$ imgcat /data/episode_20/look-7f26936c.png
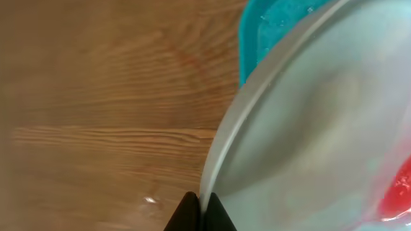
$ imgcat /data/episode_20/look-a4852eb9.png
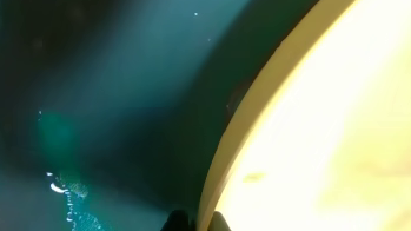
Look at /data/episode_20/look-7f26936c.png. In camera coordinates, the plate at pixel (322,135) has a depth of 10.2 cm.
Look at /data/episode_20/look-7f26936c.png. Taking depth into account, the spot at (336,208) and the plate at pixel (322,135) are 5.3 cm apart.
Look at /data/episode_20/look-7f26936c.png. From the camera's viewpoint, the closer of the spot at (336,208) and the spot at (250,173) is the spot at (250,173).
